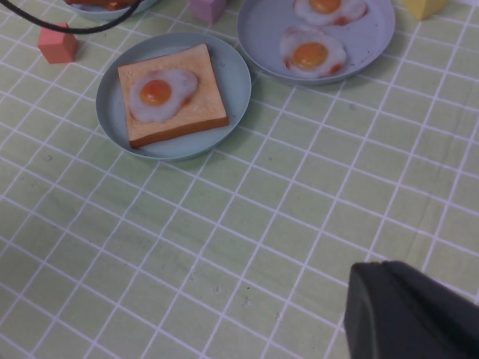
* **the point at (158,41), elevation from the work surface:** 1.6 cm
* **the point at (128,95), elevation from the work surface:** 1.8 cm
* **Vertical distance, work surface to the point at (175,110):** 2.0 cm
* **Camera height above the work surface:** 43.0 cm
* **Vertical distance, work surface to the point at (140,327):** 0.0 cm
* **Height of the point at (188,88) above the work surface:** 2.4 cm
